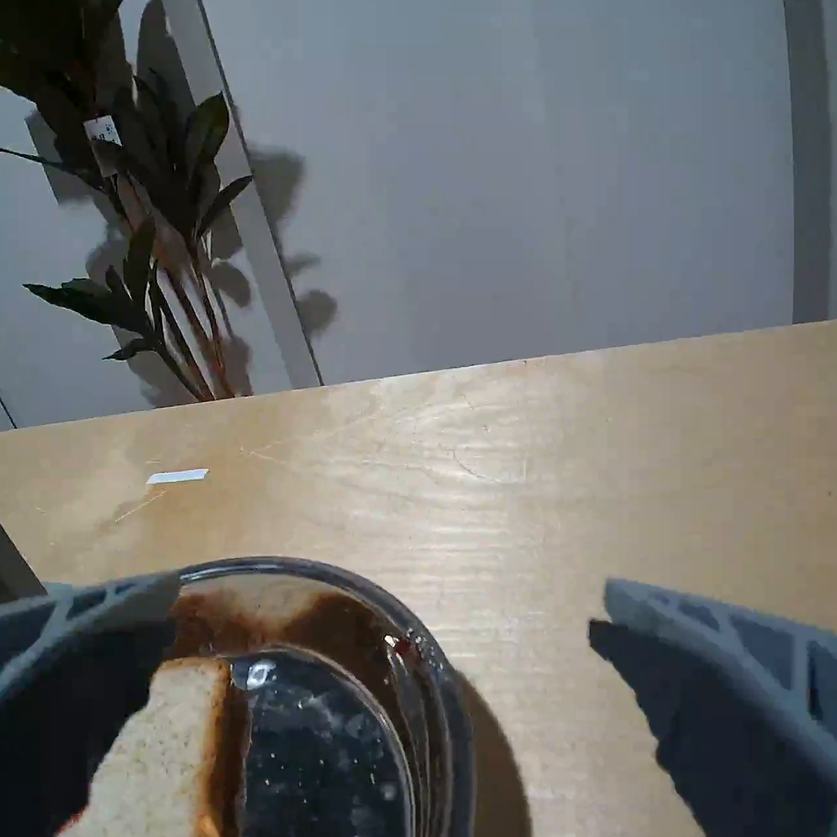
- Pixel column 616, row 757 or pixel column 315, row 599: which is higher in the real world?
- Pixel column 315, row 599
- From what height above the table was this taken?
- About 193 millimetres
